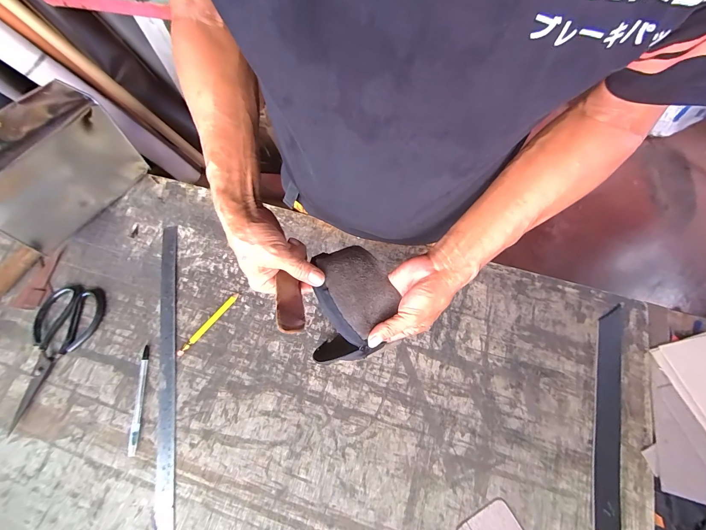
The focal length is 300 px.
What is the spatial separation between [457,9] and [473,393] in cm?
44.3

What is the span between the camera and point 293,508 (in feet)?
1.324

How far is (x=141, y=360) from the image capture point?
18.69 inches

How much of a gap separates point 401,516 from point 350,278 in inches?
12.64

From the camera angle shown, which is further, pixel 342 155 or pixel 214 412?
pixel 214 412

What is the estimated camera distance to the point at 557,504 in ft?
1.287

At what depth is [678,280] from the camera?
1.405m

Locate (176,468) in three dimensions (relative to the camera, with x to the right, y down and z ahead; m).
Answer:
(-0.248, 0.285, 0.424)

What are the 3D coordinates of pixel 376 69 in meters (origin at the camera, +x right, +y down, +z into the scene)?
(0.015, -0.125, 0.194)

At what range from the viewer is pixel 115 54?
1.256m

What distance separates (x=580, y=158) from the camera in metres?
0.290

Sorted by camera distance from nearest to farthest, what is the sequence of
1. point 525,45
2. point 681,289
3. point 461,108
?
point 525,45 < point 461,108 < point 681,289

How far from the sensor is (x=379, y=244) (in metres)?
0.527

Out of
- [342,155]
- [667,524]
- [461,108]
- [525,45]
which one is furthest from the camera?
[667,524]

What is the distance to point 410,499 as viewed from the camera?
0.400 m

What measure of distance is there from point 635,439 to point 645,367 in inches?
4.11

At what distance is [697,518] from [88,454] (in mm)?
824

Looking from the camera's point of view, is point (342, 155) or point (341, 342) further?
point (341, 342)

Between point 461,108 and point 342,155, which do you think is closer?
point 461,108

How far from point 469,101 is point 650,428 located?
0.519m

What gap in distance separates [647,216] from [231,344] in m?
2.094

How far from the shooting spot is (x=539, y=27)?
162 millimetres

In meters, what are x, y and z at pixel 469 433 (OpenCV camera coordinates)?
(0.163, 0.235, 0.422)
